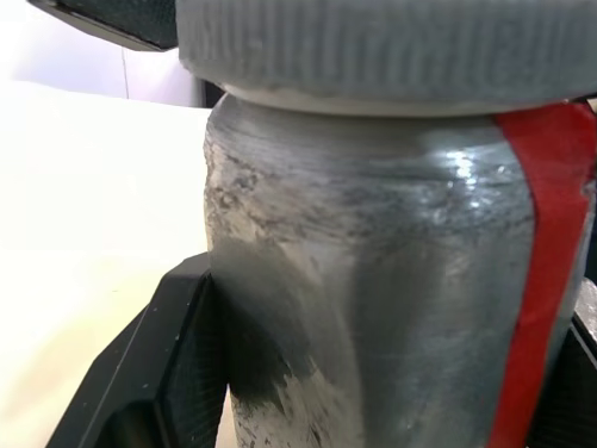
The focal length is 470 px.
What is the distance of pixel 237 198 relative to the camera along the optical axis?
0.208 ft

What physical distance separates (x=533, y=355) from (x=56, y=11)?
81 mm

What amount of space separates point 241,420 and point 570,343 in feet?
0.18

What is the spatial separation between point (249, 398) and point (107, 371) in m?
0.02

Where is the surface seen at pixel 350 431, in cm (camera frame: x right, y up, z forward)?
(0.7, -2.8, 6.2)

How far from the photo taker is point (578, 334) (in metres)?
0.06

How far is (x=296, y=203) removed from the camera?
58 millimetres

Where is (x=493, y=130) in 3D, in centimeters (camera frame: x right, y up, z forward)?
(2.4, 1.2, 5.6)

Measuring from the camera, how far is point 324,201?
0.185 feet

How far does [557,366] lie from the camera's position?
0.07m

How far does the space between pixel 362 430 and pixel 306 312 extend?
1.8 cm

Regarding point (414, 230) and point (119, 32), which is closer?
point (414, 230)

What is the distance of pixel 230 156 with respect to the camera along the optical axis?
0.06 meters

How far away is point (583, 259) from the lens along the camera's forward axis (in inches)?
2.33

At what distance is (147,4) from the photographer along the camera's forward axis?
0.07 metres

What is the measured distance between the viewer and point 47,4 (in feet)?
0.22

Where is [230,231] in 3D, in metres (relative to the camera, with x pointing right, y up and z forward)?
(-0.009, -0.001, 0.066)

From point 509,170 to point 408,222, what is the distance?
0.01 metres

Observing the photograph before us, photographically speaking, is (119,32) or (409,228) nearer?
(409,228)

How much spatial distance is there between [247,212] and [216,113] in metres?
0.01
